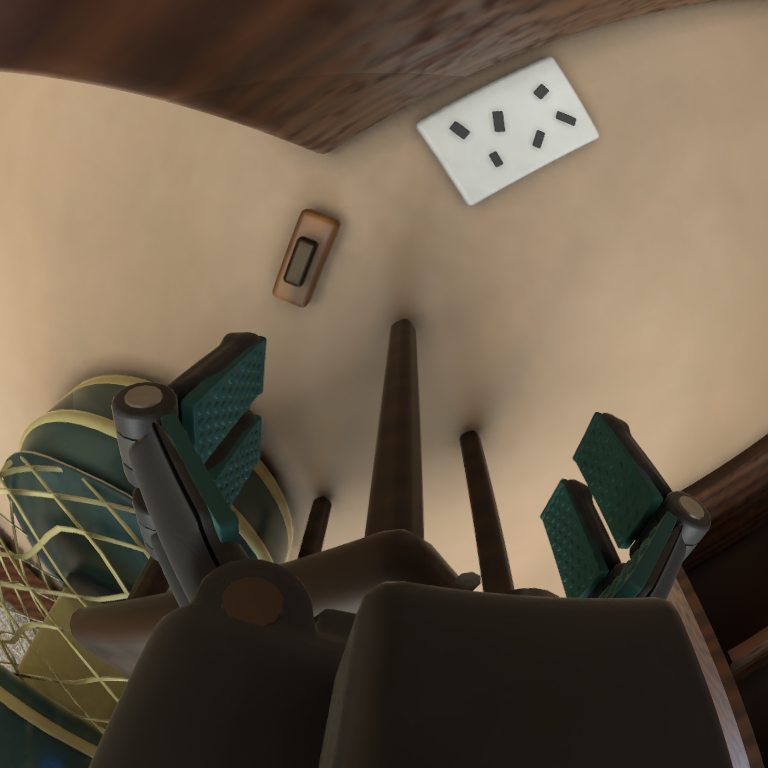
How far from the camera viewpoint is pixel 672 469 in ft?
2.001

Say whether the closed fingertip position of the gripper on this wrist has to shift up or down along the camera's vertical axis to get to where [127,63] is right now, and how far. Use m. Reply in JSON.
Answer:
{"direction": "up", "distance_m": 0.121}

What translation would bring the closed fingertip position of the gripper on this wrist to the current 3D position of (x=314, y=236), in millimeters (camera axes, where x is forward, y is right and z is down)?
(307, -95, -193)

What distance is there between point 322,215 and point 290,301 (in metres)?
0.115

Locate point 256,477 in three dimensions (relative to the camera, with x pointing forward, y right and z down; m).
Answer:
(0.592, -0.201, 0.148)

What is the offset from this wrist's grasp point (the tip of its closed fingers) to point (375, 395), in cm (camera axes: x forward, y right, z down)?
(43.5, -2.5, -0.2)

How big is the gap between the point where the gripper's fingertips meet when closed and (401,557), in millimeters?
45

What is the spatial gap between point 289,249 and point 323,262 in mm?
45

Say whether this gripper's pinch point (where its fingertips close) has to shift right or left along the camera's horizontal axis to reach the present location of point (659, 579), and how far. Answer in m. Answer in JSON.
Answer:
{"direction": "right", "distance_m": 0.043}

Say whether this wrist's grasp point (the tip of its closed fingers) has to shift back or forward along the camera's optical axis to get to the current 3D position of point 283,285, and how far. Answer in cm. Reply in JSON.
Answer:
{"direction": "forward", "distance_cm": 33.6}

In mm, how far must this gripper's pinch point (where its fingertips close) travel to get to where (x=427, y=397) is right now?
435

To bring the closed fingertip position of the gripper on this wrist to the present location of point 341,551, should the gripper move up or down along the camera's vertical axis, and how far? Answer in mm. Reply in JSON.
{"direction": "down", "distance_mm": 49}

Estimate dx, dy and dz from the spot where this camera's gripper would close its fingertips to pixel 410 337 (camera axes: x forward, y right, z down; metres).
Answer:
(0.318, 0.018, -0.072)

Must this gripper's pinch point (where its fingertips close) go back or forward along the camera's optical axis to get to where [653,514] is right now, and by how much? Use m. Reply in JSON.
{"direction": "back", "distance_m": 0.049}

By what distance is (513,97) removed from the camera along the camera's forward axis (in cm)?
35.8

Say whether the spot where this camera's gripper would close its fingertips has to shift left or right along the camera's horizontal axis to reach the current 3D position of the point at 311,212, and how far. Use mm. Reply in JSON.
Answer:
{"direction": "left", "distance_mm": 98}

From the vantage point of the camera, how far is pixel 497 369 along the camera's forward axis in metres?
0.539

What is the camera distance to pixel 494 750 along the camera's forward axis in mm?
16

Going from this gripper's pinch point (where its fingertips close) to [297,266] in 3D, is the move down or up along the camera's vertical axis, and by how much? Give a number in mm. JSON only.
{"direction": "up", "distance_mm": 156}

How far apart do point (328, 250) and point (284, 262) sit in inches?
2.21
